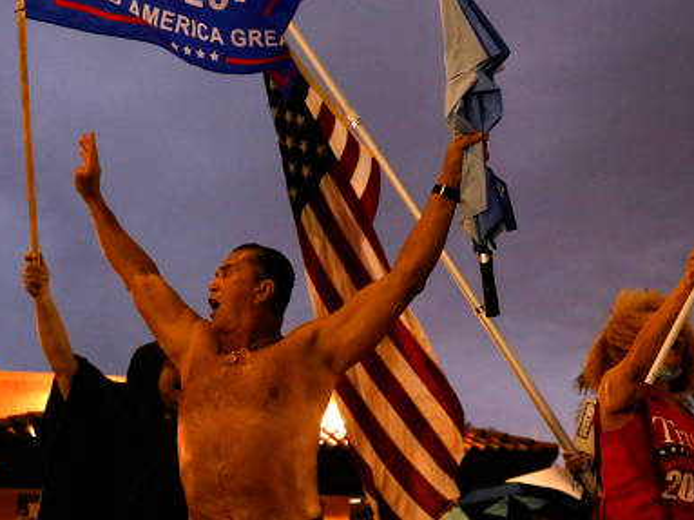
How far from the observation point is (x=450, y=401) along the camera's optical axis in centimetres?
523

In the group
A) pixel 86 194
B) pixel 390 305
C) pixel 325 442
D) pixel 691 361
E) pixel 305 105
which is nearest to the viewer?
pixel 390 305

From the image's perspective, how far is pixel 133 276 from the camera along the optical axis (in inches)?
119

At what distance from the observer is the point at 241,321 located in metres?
2.79

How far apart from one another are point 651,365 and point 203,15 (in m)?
2.84

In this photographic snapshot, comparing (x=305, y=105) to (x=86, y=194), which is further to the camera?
(x=305, y=105)

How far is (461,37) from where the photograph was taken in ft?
16.3

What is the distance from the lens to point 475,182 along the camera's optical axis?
4527 mm

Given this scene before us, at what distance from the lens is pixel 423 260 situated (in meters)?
2.60

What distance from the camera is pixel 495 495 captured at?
48.0 ft

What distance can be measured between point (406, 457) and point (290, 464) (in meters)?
2.75

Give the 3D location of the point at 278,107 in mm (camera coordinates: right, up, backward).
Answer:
(-422, 919, -5580)

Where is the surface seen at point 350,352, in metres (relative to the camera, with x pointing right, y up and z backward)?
(0.01, -0.26, -2.57)

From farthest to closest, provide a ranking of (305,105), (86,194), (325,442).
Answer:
(325,442), (305,105), (86,194)

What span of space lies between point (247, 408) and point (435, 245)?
711mm

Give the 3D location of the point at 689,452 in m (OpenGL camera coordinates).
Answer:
(1.33, -0.75, -3.64)

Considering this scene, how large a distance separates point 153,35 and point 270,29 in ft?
2.35

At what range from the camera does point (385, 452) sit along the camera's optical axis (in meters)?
5.09

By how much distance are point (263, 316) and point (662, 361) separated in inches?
86.2

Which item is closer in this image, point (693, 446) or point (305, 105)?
point (693, 446)

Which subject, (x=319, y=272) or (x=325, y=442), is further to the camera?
(x=325, y=442)

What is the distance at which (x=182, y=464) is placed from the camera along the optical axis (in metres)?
2.57

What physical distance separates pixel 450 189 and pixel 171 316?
96 cm
